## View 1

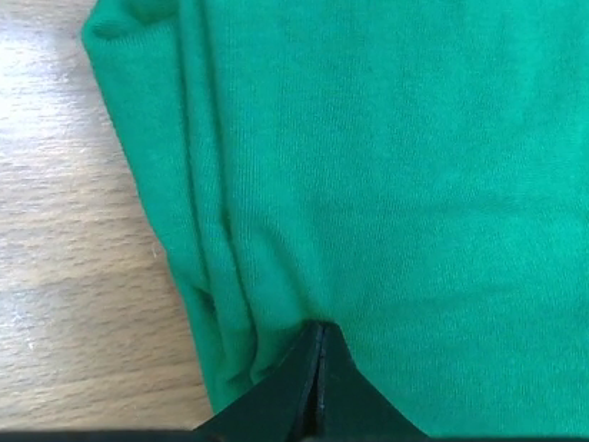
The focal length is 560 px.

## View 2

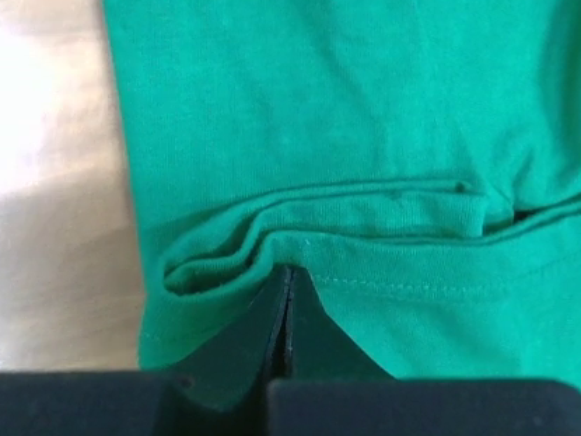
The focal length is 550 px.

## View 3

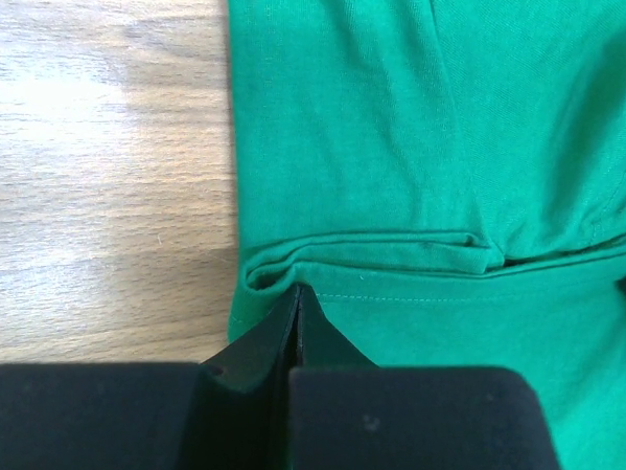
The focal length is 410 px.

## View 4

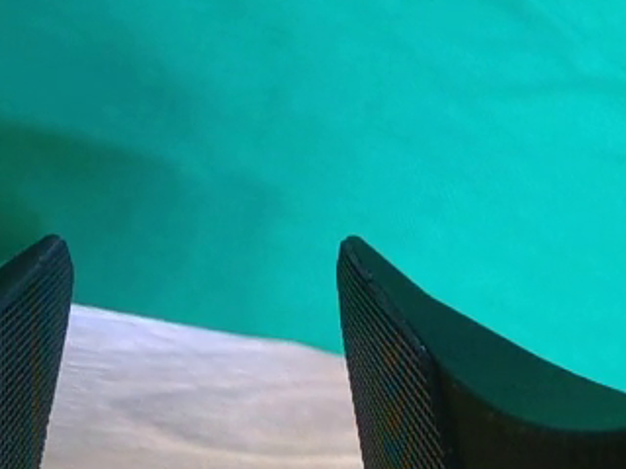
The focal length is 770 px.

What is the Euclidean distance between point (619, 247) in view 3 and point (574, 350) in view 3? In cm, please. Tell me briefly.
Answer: I get 5.5 cm.
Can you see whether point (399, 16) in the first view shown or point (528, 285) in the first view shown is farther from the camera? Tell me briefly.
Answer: Point (528, 285) in the first view shown is farther.
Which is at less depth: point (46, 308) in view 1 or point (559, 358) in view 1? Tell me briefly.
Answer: Point (46, 308) in view 1 is closest.
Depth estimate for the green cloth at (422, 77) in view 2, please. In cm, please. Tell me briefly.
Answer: It's about 14.7 cm away.
